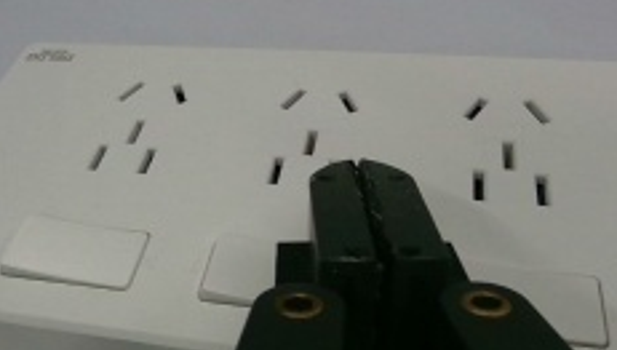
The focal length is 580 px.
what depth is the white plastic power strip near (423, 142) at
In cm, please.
~13.0 centimetres
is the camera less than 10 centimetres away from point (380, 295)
yep
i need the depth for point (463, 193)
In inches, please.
~4.7 inches
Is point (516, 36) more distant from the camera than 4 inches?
yep
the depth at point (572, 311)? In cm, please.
~10.1 centimetres
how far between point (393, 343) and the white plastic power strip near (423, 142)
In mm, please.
~63 millimetres
